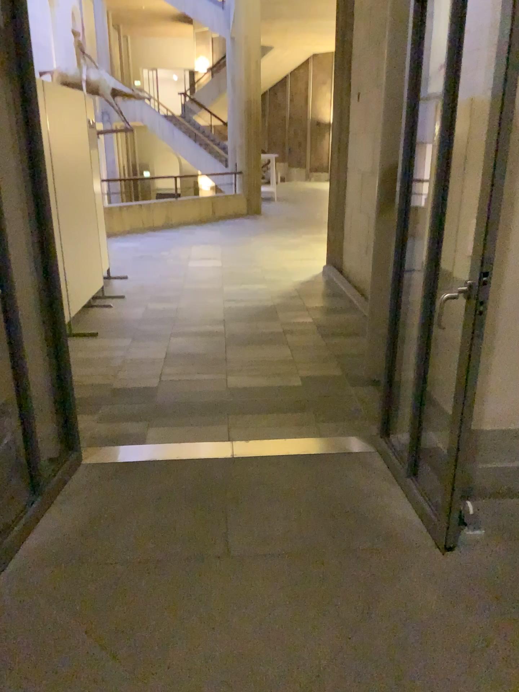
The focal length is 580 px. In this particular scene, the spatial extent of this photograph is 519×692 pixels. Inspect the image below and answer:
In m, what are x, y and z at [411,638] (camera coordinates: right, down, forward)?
(0.49, 0.96, 1.85)

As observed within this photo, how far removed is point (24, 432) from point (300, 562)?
4.24ft

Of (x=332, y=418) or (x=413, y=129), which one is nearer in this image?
(x=413, y=129)

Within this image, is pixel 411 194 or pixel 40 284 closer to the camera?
pixel 411 194

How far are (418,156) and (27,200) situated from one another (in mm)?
1631

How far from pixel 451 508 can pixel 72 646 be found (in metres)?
1.47

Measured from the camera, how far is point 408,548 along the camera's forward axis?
7.40 ft

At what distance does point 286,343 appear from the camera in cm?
451

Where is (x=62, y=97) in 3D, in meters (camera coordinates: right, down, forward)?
(-1.56, -1.91, 4.57)

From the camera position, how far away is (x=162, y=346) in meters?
4.49

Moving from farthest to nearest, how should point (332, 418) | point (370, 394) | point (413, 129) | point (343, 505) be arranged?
point (370, 394) → point (332, 418) → point (343, 505) → point (413, 129)

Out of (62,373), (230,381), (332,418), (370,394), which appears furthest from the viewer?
(230,381)

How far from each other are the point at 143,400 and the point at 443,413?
6.01 feet

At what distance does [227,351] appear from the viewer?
4363mm

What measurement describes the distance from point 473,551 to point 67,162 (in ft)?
12.9

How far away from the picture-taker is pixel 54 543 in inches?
89.6

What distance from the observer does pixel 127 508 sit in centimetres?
251

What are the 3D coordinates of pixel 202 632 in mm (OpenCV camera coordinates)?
(-181, 958, 1876)

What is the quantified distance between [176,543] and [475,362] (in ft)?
4.41

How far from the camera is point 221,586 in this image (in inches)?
81.3

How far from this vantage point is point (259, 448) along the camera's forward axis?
3.00 metres

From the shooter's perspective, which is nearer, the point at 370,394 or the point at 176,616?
the point at 176,616

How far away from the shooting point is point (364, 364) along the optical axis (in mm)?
3941
